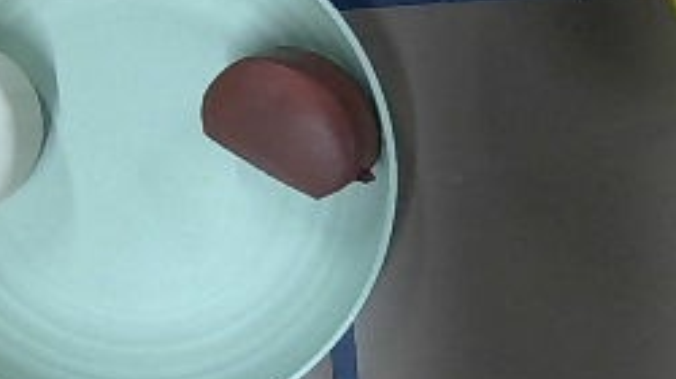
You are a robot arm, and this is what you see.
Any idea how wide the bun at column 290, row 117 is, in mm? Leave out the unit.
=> 63
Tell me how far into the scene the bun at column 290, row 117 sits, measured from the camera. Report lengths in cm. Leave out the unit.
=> 44.1
